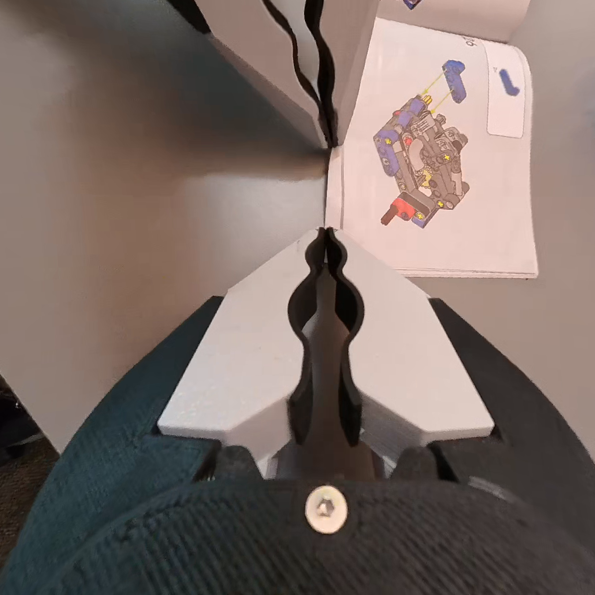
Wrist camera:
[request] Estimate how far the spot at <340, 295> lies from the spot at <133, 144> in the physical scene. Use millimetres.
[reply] roughly 111 millimetres
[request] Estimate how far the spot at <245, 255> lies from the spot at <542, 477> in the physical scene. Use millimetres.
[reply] roughly 119 millimetres
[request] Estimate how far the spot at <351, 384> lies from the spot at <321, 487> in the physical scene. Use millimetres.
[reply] roughly 22 millimetres
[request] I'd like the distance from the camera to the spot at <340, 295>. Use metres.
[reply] roughly 0.107 metres
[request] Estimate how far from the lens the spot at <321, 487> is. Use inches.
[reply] roughly 2.2 inches
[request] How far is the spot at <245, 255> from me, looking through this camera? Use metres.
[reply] roughly 0.149 metres
